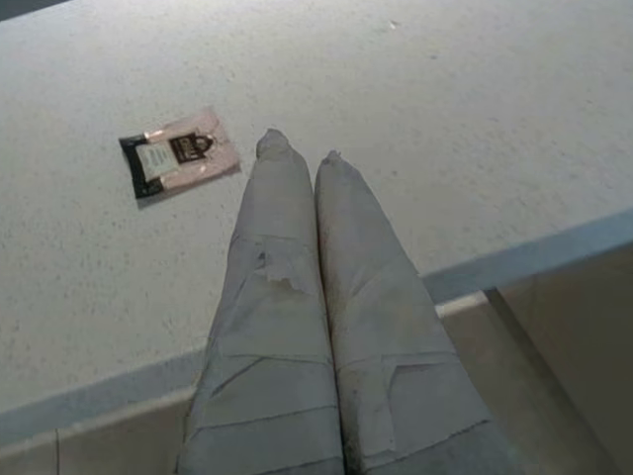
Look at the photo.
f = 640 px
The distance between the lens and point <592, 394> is 1.070m.
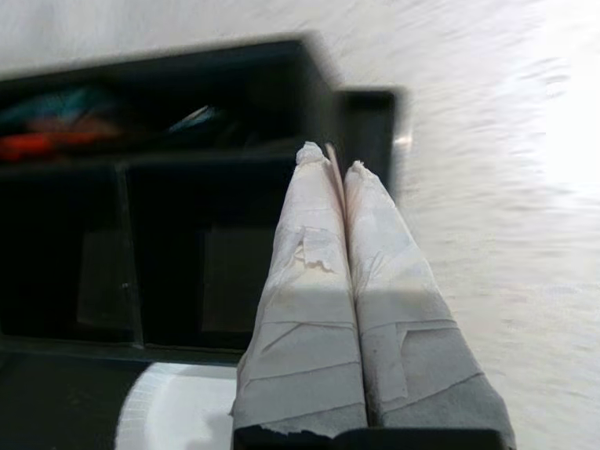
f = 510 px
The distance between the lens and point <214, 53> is 0.182m.
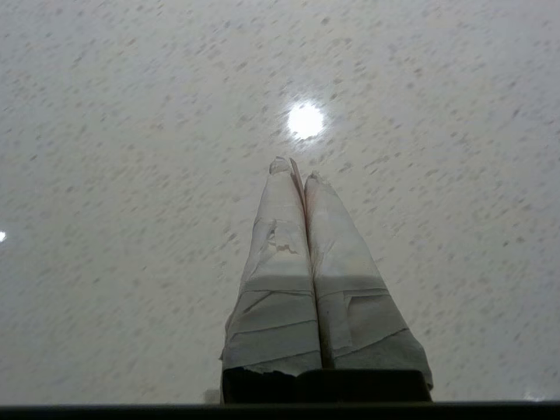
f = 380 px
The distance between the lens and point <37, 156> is 0.231m.
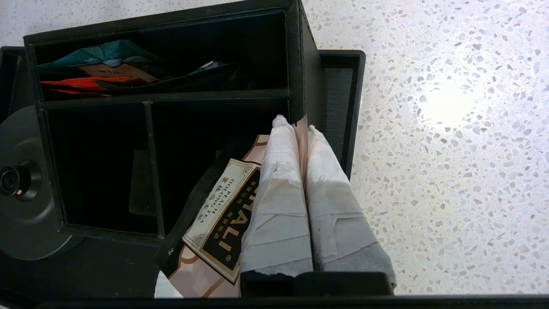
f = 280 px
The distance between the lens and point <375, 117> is 0.186m.
